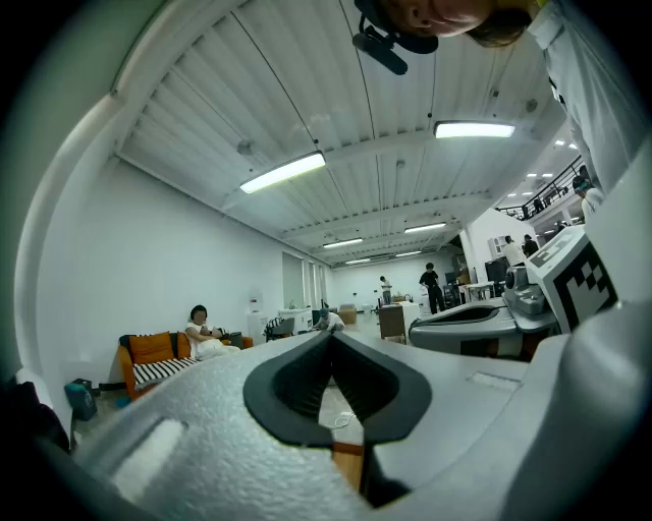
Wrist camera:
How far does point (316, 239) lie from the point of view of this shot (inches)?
Maybe 189.0 in.
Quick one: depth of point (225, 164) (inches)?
Approximately 67.5 in.
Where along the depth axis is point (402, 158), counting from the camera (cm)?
About 191.5 cm.
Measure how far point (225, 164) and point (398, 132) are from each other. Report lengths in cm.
Approximately 231.6 cm.
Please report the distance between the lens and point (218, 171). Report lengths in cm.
The depth is 179.8 cm.
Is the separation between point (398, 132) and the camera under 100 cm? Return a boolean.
False
